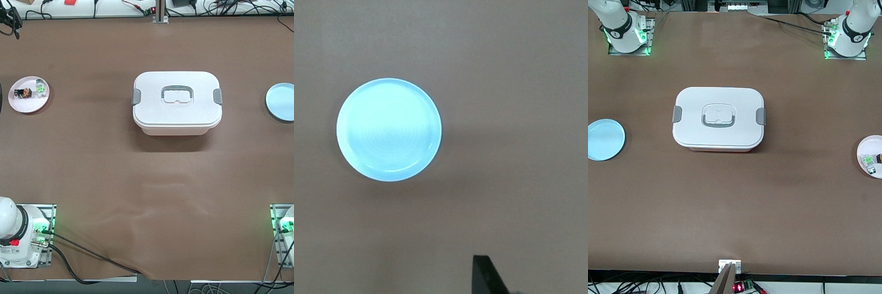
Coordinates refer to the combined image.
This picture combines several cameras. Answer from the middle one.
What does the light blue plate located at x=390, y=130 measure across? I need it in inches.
Around 7.3in across.
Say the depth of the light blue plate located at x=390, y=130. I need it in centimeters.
That's 57.2cm.
